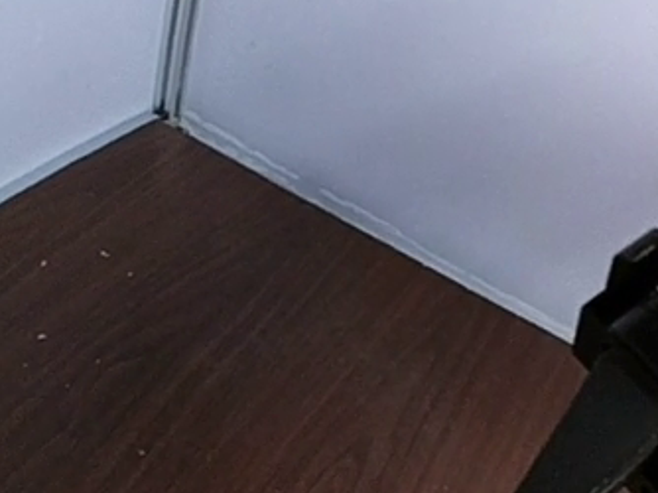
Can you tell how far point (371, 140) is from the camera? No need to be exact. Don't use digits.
Seventy-two centimetres
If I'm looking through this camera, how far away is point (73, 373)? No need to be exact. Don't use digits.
Fifty centimetres
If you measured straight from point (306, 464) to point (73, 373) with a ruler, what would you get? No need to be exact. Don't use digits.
Twenty centimetres
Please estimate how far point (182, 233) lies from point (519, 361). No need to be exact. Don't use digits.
Thirty-five centimetres
